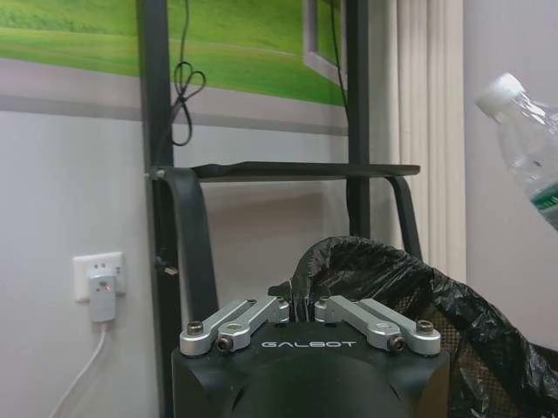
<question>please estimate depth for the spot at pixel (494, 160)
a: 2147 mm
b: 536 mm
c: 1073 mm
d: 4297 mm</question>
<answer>c: 1073 mm</answer>
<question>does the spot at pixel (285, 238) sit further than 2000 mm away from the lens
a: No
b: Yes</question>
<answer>a: No</answer>
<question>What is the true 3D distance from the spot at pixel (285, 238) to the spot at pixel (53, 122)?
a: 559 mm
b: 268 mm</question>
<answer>a: 559 mm</answer>
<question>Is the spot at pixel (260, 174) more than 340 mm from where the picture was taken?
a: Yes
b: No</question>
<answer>a: Yes</answer>
